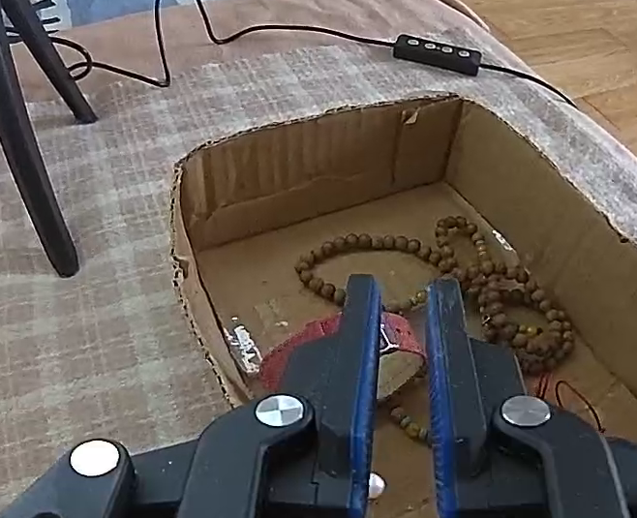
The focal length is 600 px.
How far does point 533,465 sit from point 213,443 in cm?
4.3

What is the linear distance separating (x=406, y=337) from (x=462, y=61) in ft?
0.847

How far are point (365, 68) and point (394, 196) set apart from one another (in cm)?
14.7

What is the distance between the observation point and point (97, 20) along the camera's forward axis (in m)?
0.499

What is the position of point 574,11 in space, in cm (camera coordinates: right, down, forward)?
(62.9, -60.0, 128.2)

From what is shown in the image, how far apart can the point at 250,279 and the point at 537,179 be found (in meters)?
0.149

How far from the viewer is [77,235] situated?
316mm

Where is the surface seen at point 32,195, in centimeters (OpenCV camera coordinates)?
(-15.0, -2.7, 28.5)

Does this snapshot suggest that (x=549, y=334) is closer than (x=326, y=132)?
Yes

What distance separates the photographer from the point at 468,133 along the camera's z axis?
31.2cm

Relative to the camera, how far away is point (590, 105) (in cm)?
100.3

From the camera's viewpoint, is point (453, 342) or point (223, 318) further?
point (223, 318)

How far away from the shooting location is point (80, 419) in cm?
24.4

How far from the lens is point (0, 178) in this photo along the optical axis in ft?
1.109

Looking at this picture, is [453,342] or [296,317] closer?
[453,342]

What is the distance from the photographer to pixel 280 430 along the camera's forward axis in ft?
0.269

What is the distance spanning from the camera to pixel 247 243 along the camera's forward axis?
1.007 feet

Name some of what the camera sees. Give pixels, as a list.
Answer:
- watch (299,345)
